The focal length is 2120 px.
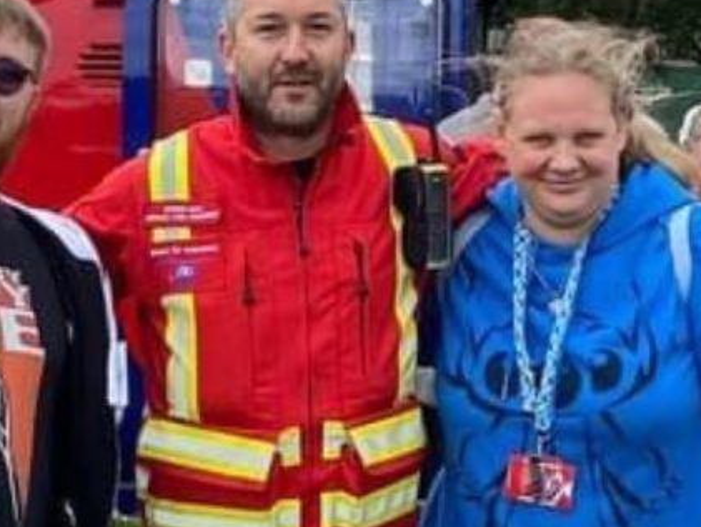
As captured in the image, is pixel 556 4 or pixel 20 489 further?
pixel 556 4

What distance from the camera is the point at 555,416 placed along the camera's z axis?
288 cm

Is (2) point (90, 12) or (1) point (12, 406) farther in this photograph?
(2) point (90, 12)

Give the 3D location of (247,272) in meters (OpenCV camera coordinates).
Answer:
(-0.15, 0.01, 2.97)

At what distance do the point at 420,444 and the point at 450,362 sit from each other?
14cm

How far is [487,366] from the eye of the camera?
2.94m

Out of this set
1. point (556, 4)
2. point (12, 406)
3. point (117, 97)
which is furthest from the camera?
point (556, 4)

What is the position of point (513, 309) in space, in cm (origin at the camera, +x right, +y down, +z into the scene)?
(22, 6, 294)

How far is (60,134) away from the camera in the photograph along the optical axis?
6.15 meters

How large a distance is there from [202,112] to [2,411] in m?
3.20

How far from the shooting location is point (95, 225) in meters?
3.08

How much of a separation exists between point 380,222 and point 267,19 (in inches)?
13.2

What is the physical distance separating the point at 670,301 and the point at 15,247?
887mm

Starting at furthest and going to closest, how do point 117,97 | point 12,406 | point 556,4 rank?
point 556,4 → point 117,97 → point 12,406

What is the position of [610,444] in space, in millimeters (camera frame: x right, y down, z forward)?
(351, 244, 2886)

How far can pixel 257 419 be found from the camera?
2970mm

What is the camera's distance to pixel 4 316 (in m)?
2.76

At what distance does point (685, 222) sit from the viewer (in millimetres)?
2938

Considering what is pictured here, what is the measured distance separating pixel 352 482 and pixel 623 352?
0.42 meters

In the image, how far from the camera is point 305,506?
2954 millimetres

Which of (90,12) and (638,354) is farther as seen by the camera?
(90,12)

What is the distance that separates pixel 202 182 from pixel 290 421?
0.37 meters

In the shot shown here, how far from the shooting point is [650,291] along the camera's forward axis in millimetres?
2904
